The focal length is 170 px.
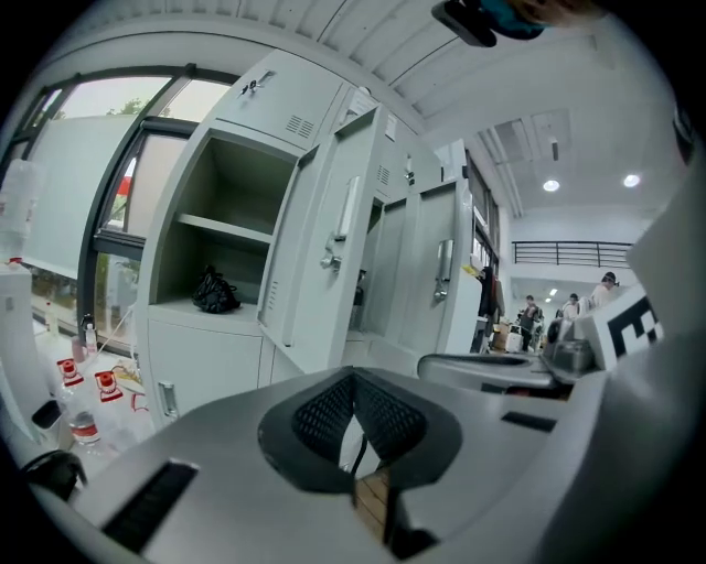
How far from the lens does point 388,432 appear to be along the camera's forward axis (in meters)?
0.067

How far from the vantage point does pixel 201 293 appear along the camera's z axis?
0.289 m

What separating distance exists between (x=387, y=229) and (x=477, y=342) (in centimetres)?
169.2

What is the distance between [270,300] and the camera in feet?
1.077

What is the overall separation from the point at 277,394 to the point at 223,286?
37.5 cm

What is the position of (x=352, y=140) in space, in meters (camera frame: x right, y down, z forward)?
(0.000, -0.257, 0.242)

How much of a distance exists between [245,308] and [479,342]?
1.961 metres

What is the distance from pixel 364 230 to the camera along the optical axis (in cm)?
18.3

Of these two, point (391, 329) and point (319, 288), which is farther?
point (391, 329)

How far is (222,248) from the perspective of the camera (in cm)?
57.5

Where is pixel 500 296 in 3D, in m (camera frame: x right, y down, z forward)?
(2.099, 0.177, 1.916)

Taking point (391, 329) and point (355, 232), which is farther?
point (391, 329)

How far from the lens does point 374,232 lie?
0.551m

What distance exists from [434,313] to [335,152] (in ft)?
1.266

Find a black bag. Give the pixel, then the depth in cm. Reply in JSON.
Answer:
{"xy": [215, 292], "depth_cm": 31.0}

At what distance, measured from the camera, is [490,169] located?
315.6 cm

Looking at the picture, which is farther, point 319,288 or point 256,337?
point 256,337

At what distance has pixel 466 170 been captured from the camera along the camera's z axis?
192.2 centimetres
